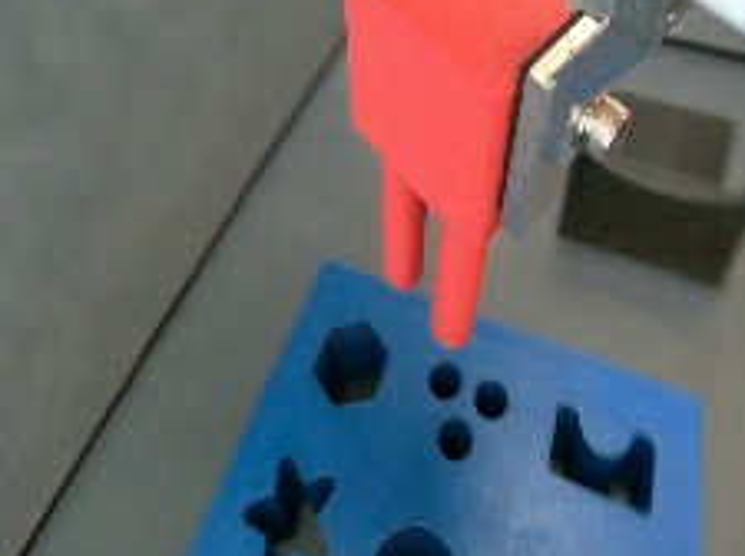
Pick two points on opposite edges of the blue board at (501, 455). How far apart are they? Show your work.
True span: about 24.1 cm
Opposite edges: (236, 455), (700, 455)
Span in the image = 700 - 236 = 464 px
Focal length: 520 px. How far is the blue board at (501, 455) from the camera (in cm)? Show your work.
Distance = focal length * true span / span in the image = 520 * 24.1 / 464 = 27.0 cm
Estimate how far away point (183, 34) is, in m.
0.42
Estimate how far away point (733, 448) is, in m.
0.32
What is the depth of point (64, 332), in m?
0.33
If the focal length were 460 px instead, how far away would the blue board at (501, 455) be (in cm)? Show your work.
Distance = focal length * true span / span in the image = 460 * 24.1 / 464 = 23.9 cm
